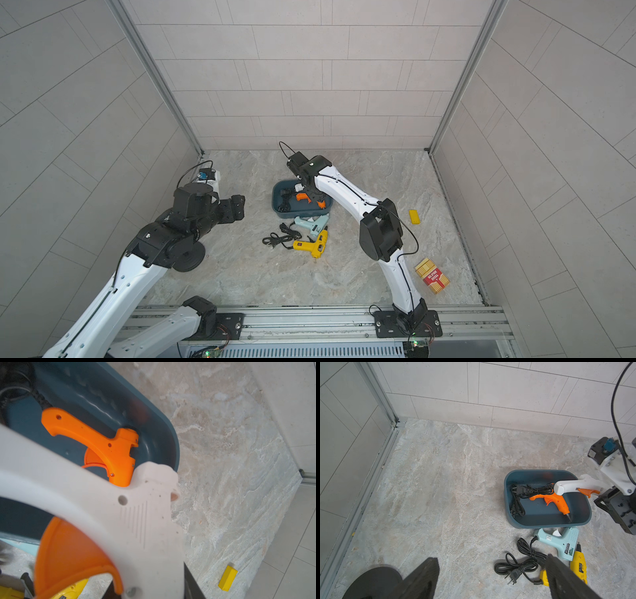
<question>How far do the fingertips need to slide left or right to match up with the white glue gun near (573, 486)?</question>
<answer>Right: 190 millimetres.</answer>
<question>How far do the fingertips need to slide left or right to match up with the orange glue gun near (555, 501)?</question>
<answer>Right: 198 millimetres.</answer>
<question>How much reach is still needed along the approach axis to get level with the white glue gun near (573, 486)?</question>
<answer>About 215 millimetres.</answer>
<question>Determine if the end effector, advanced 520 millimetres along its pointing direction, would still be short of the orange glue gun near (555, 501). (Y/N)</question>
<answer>N.</answer>
